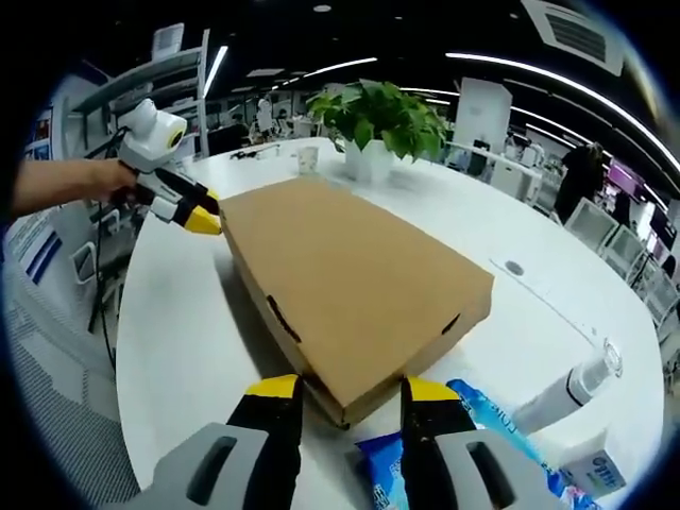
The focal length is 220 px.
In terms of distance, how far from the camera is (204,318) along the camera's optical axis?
0.22 meters

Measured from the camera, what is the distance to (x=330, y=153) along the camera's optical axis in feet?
3.08

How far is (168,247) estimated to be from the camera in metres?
0.33

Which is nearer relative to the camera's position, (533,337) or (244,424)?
(244,424)

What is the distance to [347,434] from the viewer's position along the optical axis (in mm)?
144

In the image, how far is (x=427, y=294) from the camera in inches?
5.20

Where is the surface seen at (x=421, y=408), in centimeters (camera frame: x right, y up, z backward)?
(2.9, -5.5, -7.6)

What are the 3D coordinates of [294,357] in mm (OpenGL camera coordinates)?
(-31, -48, -117)

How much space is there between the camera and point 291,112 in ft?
16.31

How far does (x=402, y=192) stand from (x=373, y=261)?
0.46 metres

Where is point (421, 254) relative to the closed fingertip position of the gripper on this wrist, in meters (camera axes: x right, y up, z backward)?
(0.043, 0.069, -0.037)

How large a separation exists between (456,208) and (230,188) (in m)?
0.62

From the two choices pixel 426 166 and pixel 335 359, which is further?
pixel 426 166

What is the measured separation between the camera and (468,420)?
0.06 meters

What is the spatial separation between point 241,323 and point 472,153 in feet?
15.50

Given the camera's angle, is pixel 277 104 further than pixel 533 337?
Yes

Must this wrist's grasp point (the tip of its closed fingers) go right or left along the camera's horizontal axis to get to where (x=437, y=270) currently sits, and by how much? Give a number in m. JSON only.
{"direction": "right", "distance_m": 0.050}

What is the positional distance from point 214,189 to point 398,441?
28.73 inches

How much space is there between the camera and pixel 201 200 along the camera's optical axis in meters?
0.25

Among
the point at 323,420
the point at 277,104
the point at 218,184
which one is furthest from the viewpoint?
the point at 277,104

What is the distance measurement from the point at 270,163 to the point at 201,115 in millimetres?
1346

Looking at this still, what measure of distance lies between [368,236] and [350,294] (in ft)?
0.22

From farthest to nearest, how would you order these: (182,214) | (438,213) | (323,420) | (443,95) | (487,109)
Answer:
(443,95) → (487,109) → (438,213) → (182,214) → (323,420)

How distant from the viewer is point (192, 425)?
12.6cm

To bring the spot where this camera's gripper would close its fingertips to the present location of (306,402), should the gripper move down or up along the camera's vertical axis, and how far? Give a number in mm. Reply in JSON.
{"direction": "down", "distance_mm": 52}

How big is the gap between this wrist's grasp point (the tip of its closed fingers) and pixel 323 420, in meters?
0.07

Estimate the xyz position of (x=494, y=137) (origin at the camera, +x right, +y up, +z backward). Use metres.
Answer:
(3.207, 3.003, -3.554)
